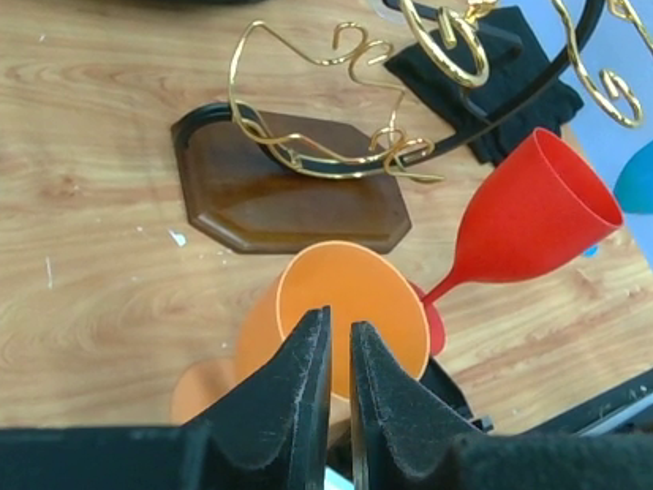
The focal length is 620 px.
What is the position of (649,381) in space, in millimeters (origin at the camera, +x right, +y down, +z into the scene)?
(360, 152, 673)

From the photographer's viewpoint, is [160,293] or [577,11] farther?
[577,11]

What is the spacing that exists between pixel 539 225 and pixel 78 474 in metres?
0.368

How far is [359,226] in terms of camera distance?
535 millimetres

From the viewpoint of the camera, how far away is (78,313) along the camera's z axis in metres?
0.393

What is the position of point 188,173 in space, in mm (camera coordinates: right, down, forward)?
(-105, -55, 476)

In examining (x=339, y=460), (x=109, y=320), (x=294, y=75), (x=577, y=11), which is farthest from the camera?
(x=577, y=11)

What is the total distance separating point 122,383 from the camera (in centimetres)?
38.5

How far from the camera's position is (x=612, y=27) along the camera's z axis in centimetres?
85.9

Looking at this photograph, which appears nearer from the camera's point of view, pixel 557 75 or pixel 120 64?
pixel 557 75

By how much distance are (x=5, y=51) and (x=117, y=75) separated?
8.1 cm

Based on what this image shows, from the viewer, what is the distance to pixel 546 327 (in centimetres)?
62.3

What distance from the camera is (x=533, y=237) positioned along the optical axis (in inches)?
14.91

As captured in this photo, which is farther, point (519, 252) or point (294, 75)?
point (294, 75)

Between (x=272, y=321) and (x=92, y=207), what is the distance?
0.223 m

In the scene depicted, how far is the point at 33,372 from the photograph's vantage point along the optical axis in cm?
36.3

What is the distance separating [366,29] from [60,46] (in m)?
0.353

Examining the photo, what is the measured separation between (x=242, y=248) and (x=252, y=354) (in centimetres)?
19.4

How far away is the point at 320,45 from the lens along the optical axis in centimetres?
65.6

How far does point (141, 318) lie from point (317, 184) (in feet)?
0.638

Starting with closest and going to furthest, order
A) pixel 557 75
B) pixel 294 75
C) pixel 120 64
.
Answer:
pixel 557 75
pixel 120 64
pixel 294 75

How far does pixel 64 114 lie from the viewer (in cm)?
45.7

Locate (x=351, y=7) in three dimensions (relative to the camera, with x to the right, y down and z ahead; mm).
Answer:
(30, -277, 723)
